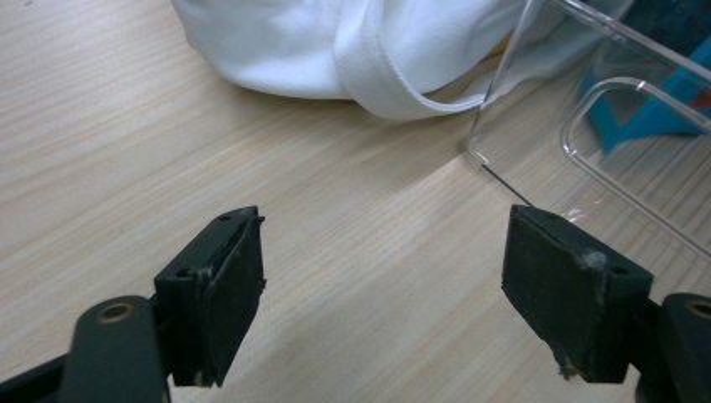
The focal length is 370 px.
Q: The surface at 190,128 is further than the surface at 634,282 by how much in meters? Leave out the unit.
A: 0.110
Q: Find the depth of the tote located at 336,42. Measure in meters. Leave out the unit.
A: 0.150
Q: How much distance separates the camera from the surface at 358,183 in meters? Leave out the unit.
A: 0.159
